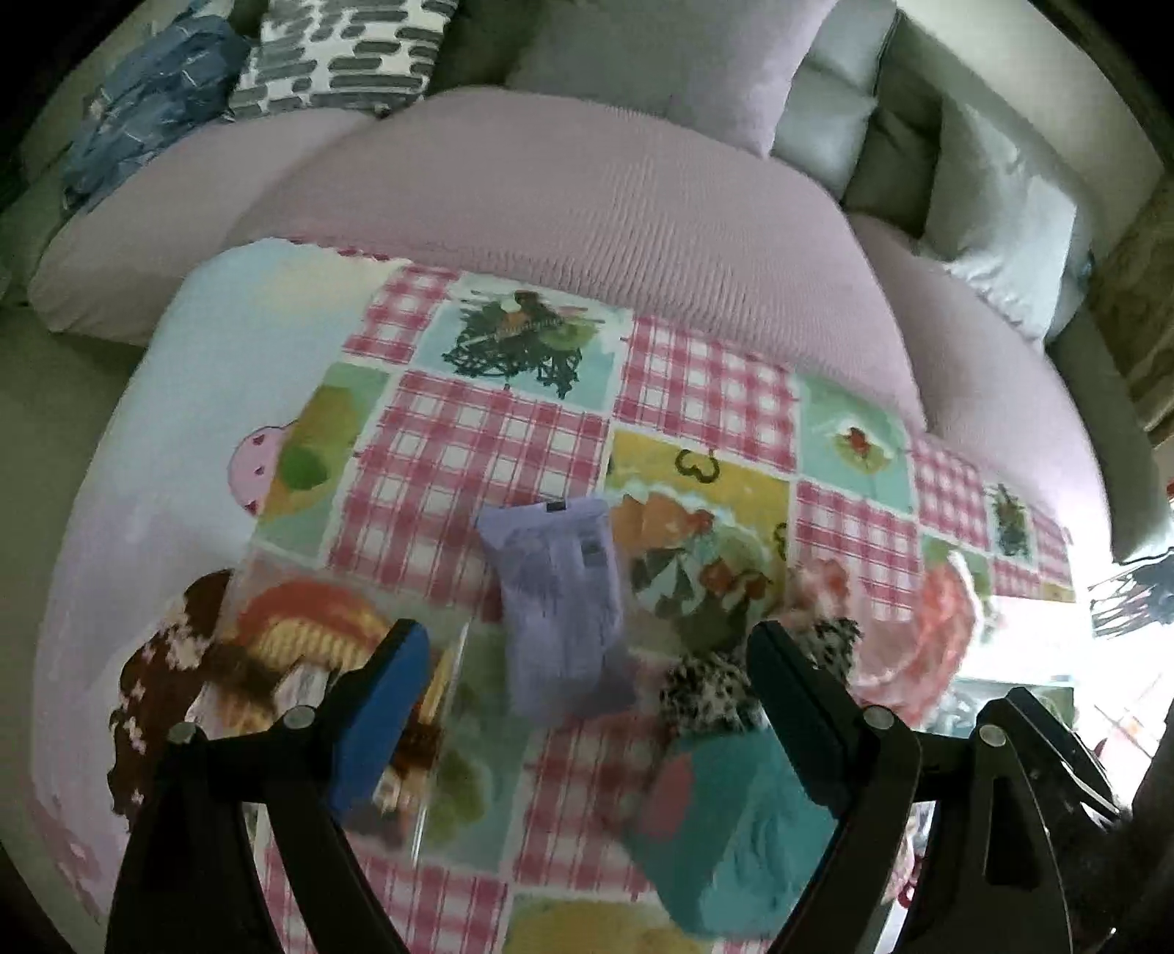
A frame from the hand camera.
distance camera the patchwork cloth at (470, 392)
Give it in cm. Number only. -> 24.1
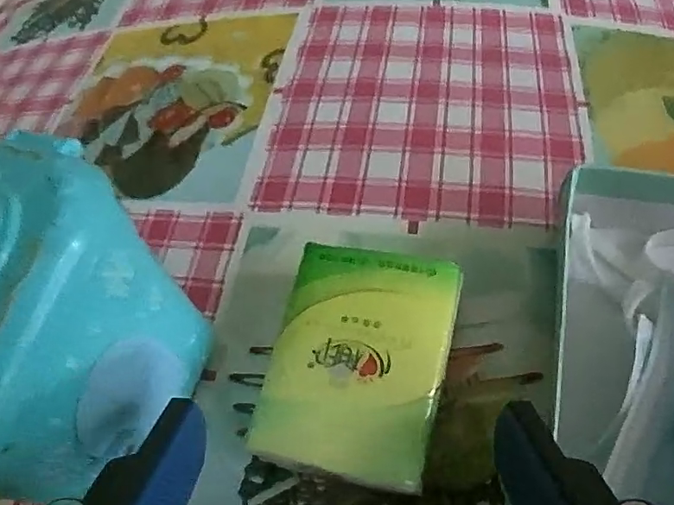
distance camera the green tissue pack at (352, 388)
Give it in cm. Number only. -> 13.2
